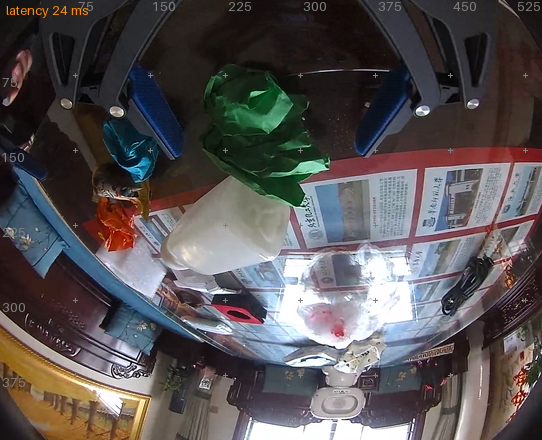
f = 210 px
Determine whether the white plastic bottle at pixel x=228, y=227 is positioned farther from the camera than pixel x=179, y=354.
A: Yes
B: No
B
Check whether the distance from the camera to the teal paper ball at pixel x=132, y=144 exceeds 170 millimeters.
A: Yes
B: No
B
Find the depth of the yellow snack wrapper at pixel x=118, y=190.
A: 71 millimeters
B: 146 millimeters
B
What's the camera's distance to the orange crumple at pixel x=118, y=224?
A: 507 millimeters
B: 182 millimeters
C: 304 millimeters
B
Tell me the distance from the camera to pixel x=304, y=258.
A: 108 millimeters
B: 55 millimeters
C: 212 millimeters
C
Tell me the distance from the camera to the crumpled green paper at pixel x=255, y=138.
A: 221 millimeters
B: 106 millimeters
B
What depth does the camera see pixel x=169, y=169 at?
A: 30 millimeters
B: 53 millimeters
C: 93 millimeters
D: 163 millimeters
D
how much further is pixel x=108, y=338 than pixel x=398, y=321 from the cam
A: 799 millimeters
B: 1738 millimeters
A
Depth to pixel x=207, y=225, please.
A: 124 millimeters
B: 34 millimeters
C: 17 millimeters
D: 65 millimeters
A
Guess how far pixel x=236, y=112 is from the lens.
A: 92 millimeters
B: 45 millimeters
A
